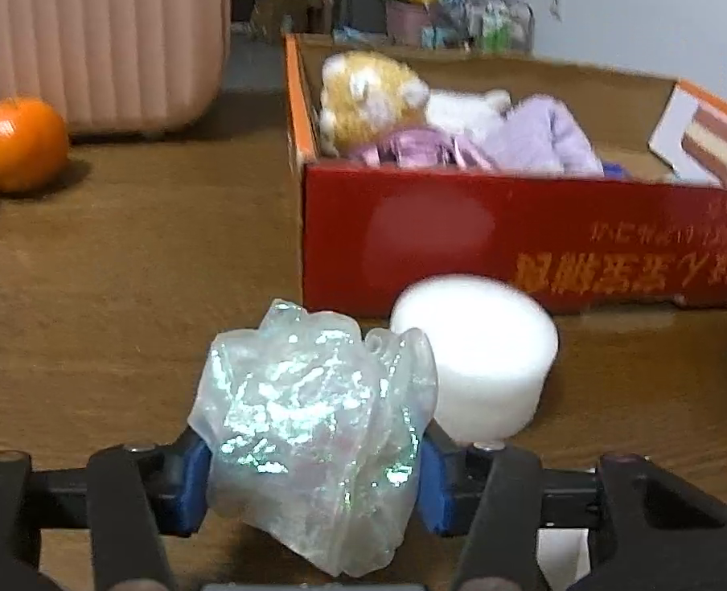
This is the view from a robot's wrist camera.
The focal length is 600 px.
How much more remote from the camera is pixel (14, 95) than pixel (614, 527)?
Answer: Approximately 263 millimetres.
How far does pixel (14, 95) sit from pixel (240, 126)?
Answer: Around 168 millimetres, point to point.
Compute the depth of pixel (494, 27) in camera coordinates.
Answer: About 1746 millimetres from the camera.
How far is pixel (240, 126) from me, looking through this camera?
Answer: Close to 424 millimetres.
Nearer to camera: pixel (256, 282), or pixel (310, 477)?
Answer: Pixel (310, 477), I think.
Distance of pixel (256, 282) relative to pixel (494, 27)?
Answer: About 1765 millimetres apart.
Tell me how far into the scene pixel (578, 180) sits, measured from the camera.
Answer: 219 millimetres from the camera.
